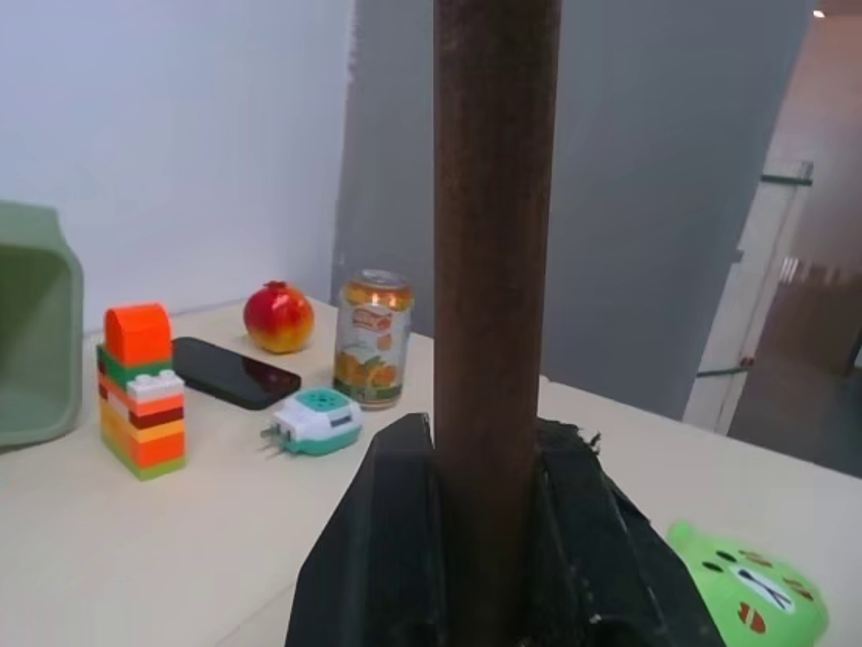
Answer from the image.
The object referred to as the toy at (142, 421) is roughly 11 cm long.
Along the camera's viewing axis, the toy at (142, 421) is 39 cm out.
